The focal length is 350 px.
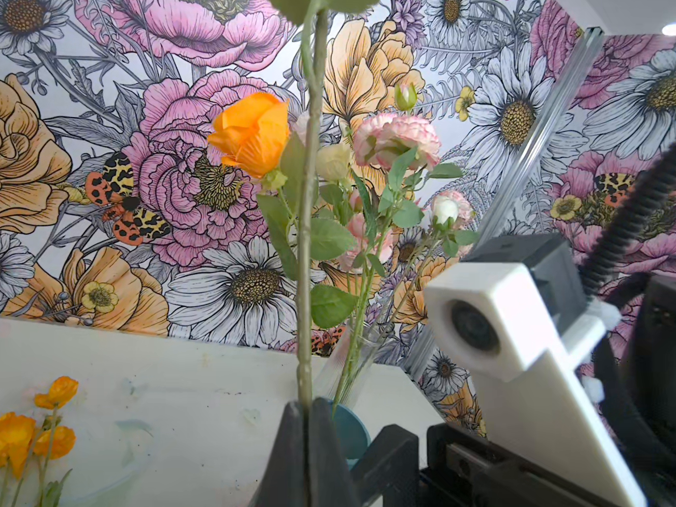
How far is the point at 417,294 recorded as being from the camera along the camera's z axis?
0.995m

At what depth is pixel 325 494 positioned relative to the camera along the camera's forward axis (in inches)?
2.65

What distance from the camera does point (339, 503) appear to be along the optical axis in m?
0.066

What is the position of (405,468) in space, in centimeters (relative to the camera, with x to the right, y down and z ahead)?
(2.7, 8.4, 15.8)

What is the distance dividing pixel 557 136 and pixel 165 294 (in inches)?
38.82

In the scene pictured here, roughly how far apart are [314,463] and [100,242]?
646 millimetres

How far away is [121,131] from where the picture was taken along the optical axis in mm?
519

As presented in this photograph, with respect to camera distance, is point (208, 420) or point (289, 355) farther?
point (289, 355)

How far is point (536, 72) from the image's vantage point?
864 millimetres

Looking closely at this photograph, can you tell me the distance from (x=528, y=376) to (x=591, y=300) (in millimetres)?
37

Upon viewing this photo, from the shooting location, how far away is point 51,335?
0.540 metres

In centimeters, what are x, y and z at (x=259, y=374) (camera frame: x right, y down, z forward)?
(-16.3, 22.5, 71.7)

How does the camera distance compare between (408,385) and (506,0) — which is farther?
(408,385)

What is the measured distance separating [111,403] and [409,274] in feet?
2.306

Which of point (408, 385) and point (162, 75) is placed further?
point (408, 385)

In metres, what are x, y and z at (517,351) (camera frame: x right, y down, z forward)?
(0.055, 0.028, 0.118)

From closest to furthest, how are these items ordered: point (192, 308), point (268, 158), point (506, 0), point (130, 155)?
point (268, 158) < point (130, 155) < point (192, 308) < point (506, 0)

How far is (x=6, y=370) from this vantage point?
1.495ft

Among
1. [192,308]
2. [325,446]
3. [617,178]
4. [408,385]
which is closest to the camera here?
[325,446]

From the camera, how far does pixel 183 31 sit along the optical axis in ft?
1.652

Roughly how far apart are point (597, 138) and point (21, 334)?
3.911ft

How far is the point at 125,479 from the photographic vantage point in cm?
42.2

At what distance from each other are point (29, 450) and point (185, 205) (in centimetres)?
37.8
